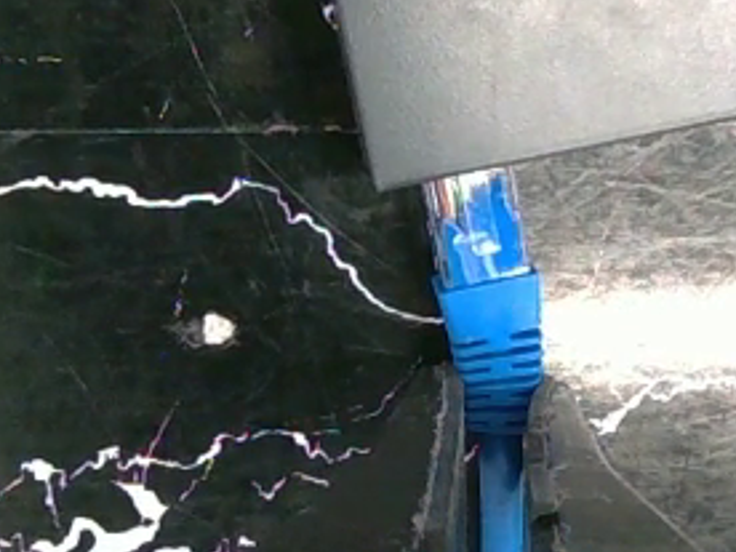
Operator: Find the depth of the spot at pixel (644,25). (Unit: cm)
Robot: It's 11.9 centimetres away.
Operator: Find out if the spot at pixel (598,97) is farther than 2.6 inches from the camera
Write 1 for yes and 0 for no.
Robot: 1
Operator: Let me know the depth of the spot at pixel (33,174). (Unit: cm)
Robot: Close to 14.5 centimetres.
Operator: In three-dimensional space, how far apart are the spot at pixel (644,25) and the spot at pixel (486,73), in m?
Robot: Estimated: 0.019 metres.
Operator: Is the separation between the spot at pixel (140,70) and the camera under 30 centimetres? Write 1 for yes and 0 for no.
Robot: 1
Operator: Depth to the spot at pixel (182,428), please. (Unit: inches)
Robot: Maybe 6.1 inches.
